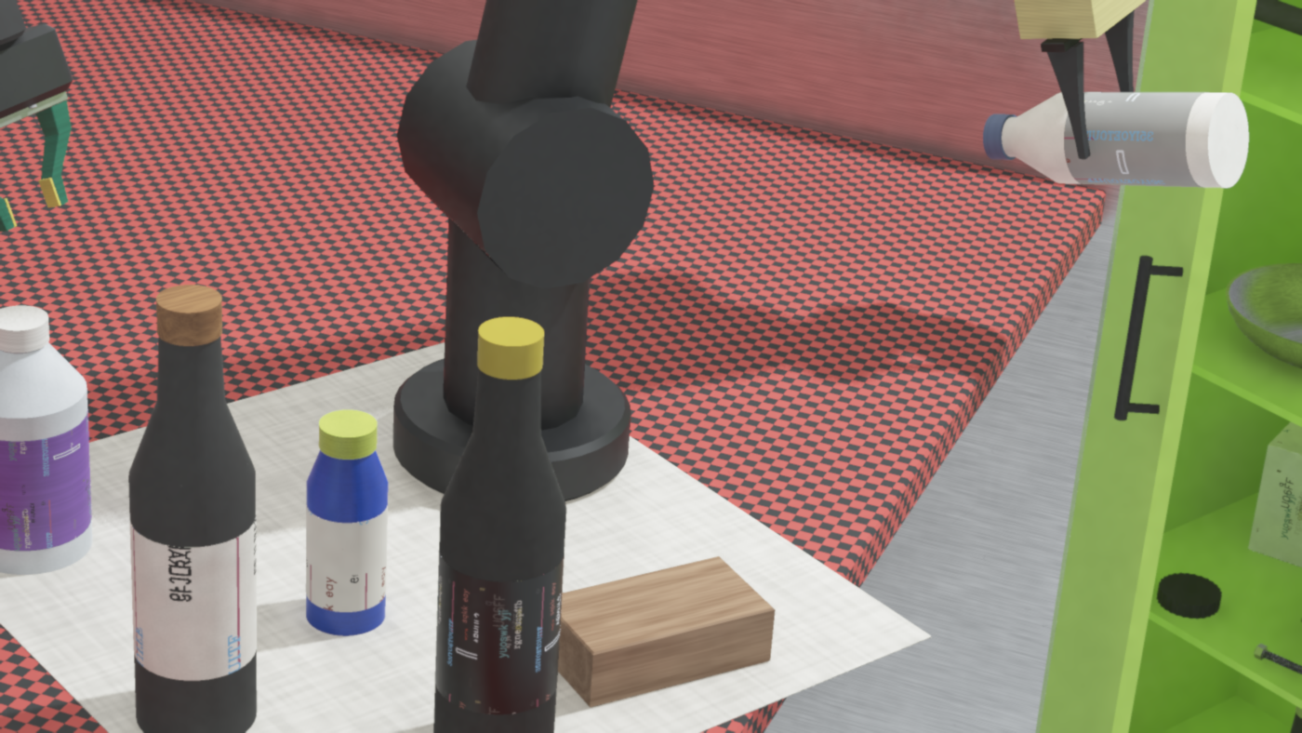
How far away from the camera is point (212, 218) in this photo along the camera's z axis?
6.104 ft

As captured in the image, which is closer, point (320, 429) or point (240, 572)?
point (240, 572)

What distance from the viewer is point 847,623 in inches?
56.55

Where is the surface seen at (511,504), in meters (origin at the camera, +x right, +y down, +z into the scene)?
(-0.065, 0.064, 1.223)

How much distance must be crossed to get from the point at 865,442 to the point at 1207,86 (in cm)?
57.9

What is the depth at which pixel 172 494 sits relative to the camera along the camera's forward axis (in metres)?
1.233

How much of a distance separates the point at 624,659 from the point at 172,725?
0.229 metres

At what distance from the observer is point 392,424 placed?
1.605m

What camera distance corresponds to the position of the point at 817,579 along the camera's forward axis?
4.842ft

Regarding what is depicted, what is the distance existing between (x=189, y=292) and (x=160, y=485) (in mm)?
92

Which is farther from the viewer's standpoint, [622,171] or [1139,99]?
[1139,99]

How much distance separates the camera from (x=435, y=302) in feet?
5.779

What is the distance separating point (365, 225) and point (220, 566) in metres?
0.641

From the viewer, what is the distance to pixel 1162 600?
2503mm

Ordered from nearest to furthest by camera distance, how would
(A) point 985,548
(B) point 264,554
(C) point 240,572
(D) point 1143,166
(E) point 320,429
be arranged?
(C) point 240,572 → (E) point 320,429 → (B) point 264,554 → (D) point 1143,166 → (A) point 985,548

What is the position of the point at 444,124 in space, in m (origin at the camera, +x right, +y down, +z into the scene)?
(-0.116, -0.135, 1.472)

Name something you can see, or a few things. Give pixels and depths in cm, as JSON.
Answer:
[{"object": "block", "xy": [661, 631], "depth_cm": 135.5}]

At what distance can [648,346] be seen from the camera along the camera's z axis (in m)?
1.723
